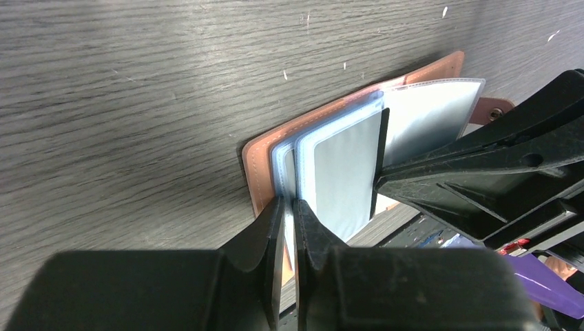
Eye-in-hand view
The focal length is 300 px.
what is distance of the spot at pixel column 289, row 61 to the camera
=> ~4.7 inches
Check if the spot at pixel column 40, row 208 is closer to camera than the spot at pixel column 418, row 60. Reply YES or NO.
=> YES
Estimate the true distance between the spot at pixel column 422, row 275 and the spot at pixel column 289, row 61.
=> ~4.1 inches
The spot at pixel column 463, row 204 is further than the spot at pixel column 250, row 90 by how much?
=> ~3.0 inches
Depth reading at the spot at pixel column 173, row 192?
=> ~4.5 inches
